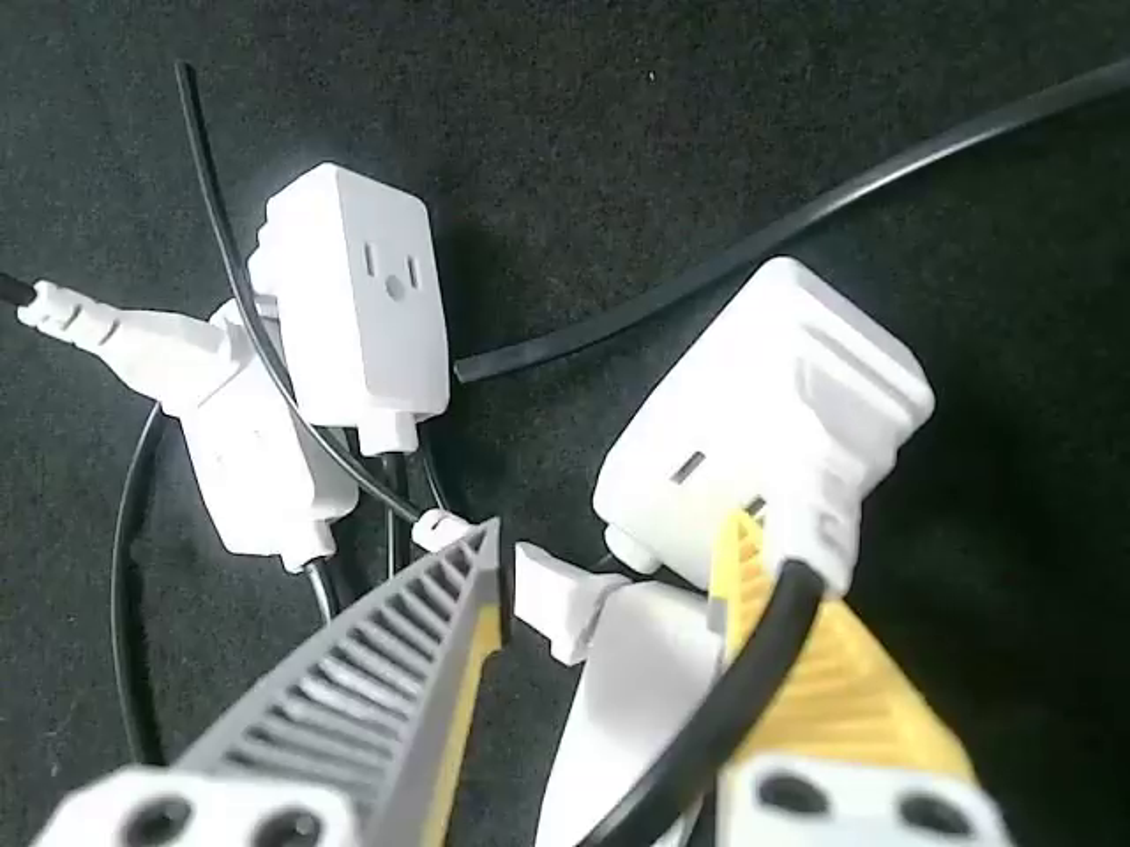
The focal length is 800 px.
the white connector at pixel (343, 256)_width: 3 cm
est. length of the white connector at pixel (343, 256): 6 cm
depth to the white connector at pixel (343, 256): 15 cm
